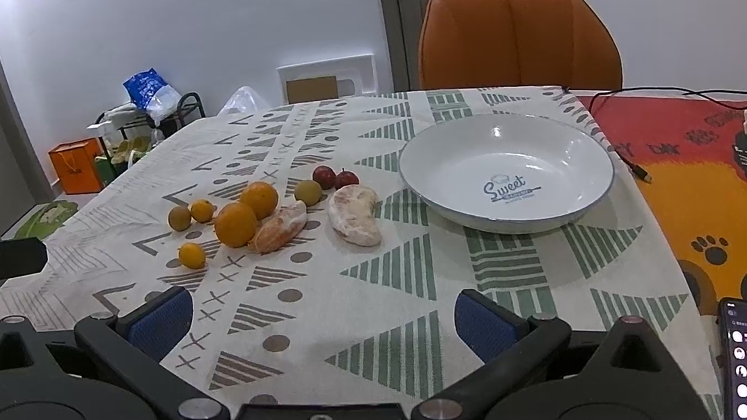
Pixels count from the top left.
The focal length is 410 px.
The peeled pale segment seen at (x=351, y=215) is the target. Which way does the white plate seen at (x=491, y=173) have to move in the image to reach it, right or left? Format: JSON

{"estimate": "left"}

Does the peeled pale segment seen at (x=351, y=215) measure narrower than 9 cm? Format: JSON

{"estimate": true}

